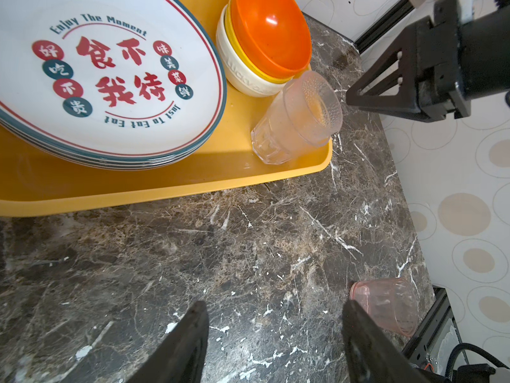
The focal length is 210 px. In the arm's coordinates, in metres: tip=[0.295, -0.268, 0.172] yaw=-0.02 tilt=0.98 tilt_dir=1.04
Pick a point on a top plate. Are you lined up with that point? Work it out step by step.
Top plate: at (102, 76)
Where the gripper would land, going straight down: (177, 293)
Gap right in the picture ≈ -0.099 m
Gap up in the picture ≈ 0.177 m
Picture right, in the arm's axes = (cos(yaw), sin(yaw)) = (cos(-0.02), sin(-0.02)) = (1.000, -0.020)
Picture up, in the arm's axes = (-sin(yaw), cos(yaw)) = (0.020, 1.000)
Move = gap right × picture right + gap up × picture up = -0.099 × (1.000, -0.020) + 0.177 × (0.020, 1.000) = (-0.095, 0.179) m
Target = tip + move = (0.295, -0.268) + (-0.095, 0.179) = (0.200, -0.089) m
Distance to move = √((-0.095)² + 0.179²) = 0.203 m
Lined up (within 0.02 m)? 0.203 ≥ 0.02, so no
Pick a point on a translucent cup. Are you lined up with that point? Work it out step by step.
Translucent cup: at (300, 121)
Where the gripper would land, going straight down: (177, 293)
Gap right in the picture ≈ 0.079 m
Gap up in the picture ≈ 0.166 m
Picture right, in the arm's axes = (cos(yaw), sin(yaw)) = (cos(-0.02), sin(-0.02)) = (1.000, -0.020)
Picture up, in the arm's axes = (-sin(yaw), cos(yaw)) = (0.020, 1.000)
Move = gap right × picture right + gap up × picture up = 0.079 × (1.000, -0.020) + 0.166 × (0.020, 1.000) = (0.082, 0.164) m
Target = tip + move = (0.295, -0.268) + (0.082, 0.164) = (0.377, -0.104) m
Distance to move = √(0.082² + 0.164²) = 0.183 m
Lined up (within 0.02 m)? 0.183 ≥ 0.02, so no
